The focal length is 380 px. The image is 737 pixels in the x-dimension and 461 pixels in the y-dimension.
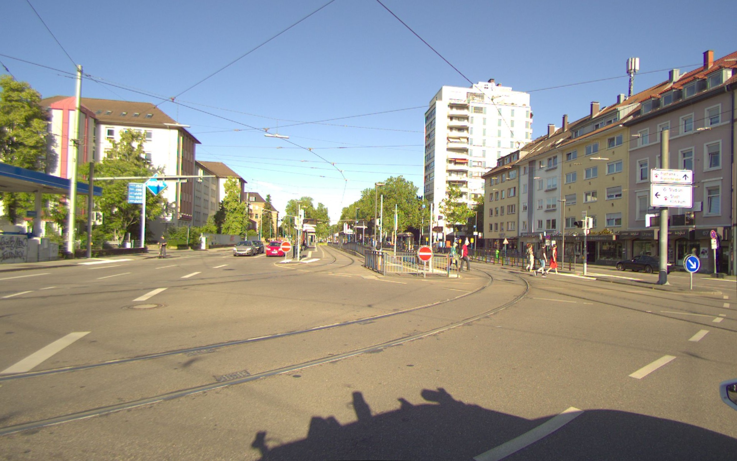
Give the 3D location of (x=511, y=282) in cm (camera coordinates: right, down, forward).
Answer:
(528, 178, 1418)

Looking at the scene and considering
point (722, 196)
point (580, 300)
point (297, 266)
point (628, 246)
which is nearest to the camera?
point (580, 300)

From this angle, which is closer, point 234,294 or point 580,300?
point 234,294

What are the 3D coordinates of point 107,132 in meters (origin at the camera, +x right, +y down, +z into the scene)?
(-38.93, -14.27, 55.83)

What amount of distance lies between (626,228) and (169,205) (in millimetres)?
58826

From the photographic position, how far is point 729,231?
29615mm

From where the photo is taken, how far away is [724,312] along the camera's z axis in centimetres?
875

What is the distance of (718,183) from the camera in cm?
3055

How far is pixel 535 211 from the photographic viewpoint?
182 ft

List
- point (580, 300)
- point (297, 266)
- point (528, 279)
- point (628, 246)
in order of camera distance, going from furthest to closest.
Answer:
point (628, 246) → point (297, 266) → point (528, 279) → point (580, 300)

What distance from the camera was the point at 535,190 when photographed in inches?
2186

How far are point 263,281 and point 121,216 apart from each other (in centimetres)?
4014

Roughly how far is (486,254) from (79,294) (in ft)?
92.8

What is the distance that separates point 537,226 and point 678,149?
2204 centimetres

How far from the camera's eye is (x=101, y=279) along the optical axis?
37.3ft

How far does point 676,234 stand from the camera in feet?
112

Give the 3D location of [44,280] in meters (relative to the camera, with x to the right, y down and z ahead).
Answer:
(-9.62, 1.34, 11.13)

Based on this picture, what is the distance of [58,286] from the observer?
9834 mm

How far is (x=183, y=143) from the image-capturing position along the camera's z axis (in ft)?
195

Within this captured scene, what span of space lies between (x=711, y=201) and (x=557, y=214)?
1927cm

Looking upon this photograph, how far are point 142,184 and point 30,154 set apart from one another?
2299cm

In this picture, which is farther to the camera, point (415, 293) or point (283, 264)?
point (283, 264)
